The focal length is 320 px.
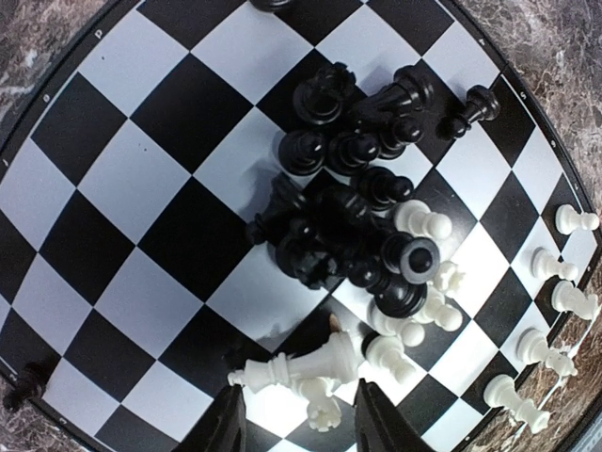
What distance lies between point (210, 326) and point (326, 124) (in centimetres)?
8.1

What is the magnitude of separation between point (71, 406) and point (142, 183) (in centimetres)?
10.8

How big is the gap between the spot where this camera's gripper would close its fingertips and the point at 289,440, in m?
0.05

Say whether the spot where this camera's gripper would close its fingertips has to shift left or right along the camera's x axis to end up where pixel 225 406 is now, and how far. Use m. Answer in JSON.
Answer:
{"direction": "left", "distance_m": 0.021}

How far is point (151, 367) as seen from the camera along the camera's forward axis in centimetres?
11.0

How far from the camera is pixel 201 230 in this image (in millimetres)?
107

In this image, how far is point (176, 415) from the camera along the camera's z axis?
0.372 feet

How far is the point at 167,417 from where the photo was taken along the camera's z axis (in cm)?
11.3

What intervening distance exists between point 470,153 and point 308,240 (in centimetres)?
8.1

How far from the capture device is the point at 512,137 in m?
0.12

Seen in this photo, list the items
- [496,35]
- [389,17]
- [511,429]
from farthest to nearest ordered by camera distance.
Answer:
[511,429] > [496,35] > [389,17]

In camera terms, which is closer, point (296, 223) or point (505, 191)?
point (296, 223)

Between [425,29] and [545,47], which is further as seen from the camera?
[545,47]

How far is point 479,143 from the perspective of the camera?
0.390 feet

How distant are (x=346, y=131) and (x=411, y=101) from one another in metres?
0.03

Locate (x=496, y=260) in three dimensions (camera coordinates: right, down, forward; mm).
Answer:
(92, 15, 126)

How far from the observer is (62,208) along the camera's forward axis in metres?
0.10

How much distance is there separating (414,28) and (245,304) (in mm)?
128

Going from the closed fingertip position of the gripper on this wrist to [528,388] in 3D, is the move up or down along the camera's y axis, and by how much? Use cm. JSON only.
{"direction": "down", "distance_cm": 5.9}

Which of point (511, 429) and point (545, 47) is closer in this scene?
point (545, 47)

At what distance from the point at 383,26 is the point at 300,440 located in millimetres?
177

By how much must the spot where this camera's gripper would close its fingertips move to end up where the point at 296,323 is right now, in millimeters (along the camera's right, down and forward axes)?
(-1, -19, 23)

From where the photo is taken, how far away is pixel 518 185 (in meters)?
0.12

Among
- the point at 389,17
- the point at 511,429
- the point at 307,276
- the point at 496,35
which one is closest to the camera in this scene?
the point at 307,276

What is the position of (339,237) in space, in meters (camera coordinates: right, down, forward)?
(0.013, 0.003, 0.093)

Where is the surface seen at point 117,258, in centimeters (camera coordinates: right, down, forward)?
(-6.3, 1.1, 10.3)

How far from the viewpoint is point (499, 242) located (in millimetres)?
126
